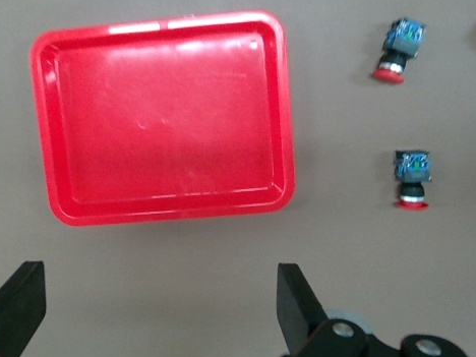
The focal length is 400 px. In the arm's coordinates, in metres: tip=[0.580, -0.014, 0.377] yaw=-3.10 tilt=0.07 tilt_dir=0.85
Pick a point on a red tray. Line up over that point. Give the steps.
Red tray: at (165, 115)
Going straight down, the gripper lands at: (193, 129)
Gap right in the picture ≈ -0.039 m
Gap up in the picture ≈ 0.020 m
Picture right, in the arm's axes = (cos(yaw), sin(yaw)) = (cos(-3.10), sin(-3.10)) = (-0.999, -0.042)
Picture up, in the arm's axes = (-sin(yaw), cos(yaw)) = (0.042, -0.999)
Move = gap right × picture right + gap up × picture up = -0.039 × (-0.999, -0.042) + 0.020 × (0.042, -0.999) = (0.040, -0.018) m
Target = tip + move = (0.580, -0.014) + (0.040, -0.018) = (0.620, -0.032) m
Distance to move = √(0.040² + (-0.018)²) = 0.044 m
Lined up before moving (within 0.02 m)? 0.044 ≥ 0.02, so no
